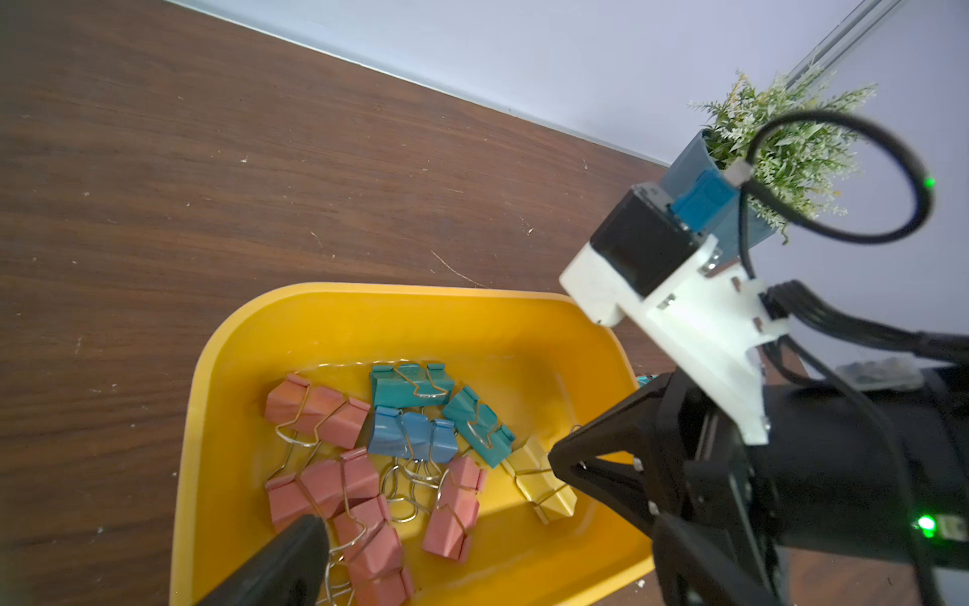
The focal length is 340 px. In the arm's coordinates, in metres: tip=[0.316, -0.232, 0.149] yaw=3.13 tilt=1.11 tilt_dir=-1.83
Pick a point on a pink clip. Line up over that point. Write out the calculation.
Pink clip: at (452, 522)
Going straight down, the gripper lands at: (392, 545)
Offset right in the image ~ 0.031 m
Offset up in the image ~ 0.010 m
Image right, in the arm's axes = (cos(yaw), sin(yaw)) = (cos(3.13), sin(3.13)) = (-1.000, 0.012)
Image up, in the arm's axes = (-sin(yaw), cos(yaw)) = (-0.012, -1.000)
Move = offset right * image right + offset up * image up = 0.031 * (-1.000, 0.012) + 0.010 * (-0.012, -1.000) = (-0.031, -0.010) m
Target = tip + move = (0.316, -0.232) + (-0.031, -0.010) = (0.285, -0.242) m
Distance to move = sqrt((-0.031)**2 + (-0.010)**2) = 0.033 m
Lined up before the move (within 0.02 m)? 0.033 >= 0.02, so no
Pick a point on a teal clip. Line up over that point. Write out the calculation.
Teal clip: at (489, 436)
Going straight down, the gripper lands at: (392, 545)
Offset right in the image ~ 0.055 m
Offset up in the image ~ 0.060 m
Image right, in the arm's axes = (cos(yaw), sin(yaw)) = (cos(3.13), sin(3.13)) = (-1.000, 0.012)
Image up, in the arm's axes = (-sin(yaw), cos(yaw)) = (-0.012, -1.000)
Move = offset right * image right + offset up * image up = 0.055 * (-1.000, 0.012) + 0.060 * (-0.012, -1.000) = (-0.056, -0.059) m
Target = tip + move = (0.316, -0.232) + (-0.056, -0.059) = (0.260, -0.291) m
Distance to move = sqrt((-0.056)**2 + (-0.059)**2) = 0.081 m
Lined up before the move (within 0.02 m)? 0.081 >= 0.02, so no
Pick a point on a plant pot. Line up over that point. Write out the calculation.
Plant pot: at (694, 160)
Going straight down, the gripper lands at: (392, 545)
Offset right in the image ~ 0.245 m
Offset up in the image ~ 0.326 m
Image right, in the arm's axes = (cos(yaw), sin(yaw)) = (cos(3.13), sin(3.13)) = (-1.000, 0.012)
Image up, in the arm's axes = (-sin(yaw), cos(yaw)) = (-0.012, -1.000)
Move = offset right * image right + offset up * image up = 0.245 * (-1.000, 0.012) + 0.326 * (-0.012, -1.000) = (-0.249, -0.323) m
Target = tip + move = (0.316, -0.232) + (-0.249, -0.323) = (0.067, -0.555) m
Distance to move = sqrt((-0.249)**2 + (-0.323)**2) = 0.408 m
Lined up before the move (within 0.02 m)? 0.408 >= 0.02, so no
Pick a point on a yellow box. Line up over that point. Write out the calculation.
Yellow box: at (543, 364)
Going straight down, the gripper lands at: (392, 545)
Offset right in the image ~ 0.112 m
Offset up in the image ~ 0.126 m
Image right, in the arm's axes = (cos(yaw), sin(yaw)) = (cos(3.13), sin(3.13)) = (-1.000, 0.012)
Image up, in the arm's axes = (-sin(yaw), cos(yaw)) = (-0.012, -1.000)
Move = offset right * image right + offset up * image up = 0.112 * (-1.000, 0.012) + 0.126 * (-0.012, -1.000) = (-0.114, -0.125) m
Target = tip + move = (0.316, -0.232) + (-0.114, -0.125) = (0.202, -0.357) m
Distance to move = sqrt((-0.114)**2 + (-0.125)**2) = 0.169 m
Lined up before the move (within 0.02 m)? 0.169 >= 0.02, so no
